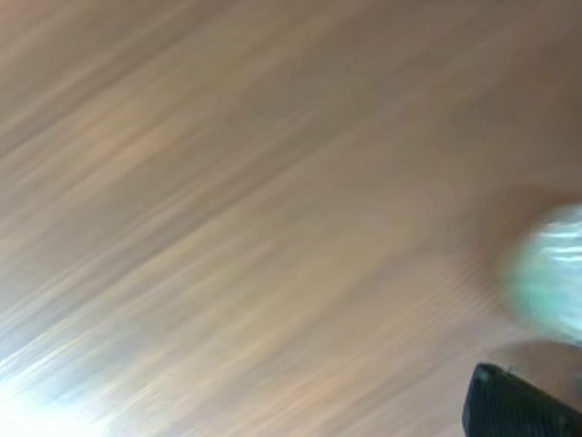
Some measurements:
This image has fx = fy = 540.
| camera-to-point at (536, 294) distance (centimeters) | 32 |
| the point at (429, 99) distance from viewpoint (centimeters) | 34 |
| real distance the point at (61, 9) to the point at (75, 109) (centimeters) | 8 |
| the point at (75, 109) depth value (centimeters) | 35 |
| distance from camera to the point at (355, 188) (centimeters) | 34 |
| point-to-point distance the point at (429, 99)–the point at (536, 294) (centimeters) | 13 |
